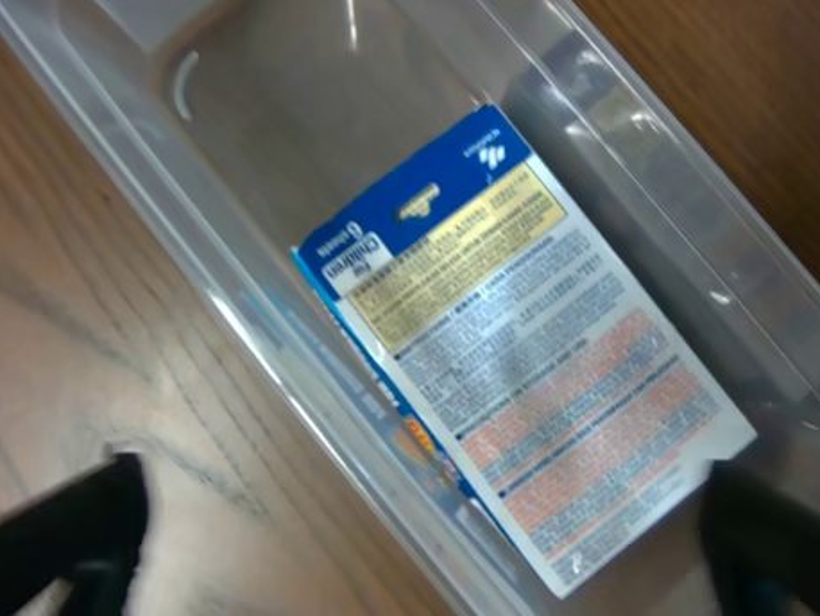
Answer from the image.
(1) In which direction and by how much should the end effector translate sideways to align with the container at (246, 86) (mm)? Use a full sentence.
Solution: With respect to the gripper tips, the lateral displacement of the container is 82 mm to the left.
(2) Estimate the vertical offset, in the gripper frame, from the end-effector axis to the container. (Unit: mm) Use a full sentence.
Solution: In the wrist camera image, the vertical offset of the container from the gripper's pointing line is 46 mm up.
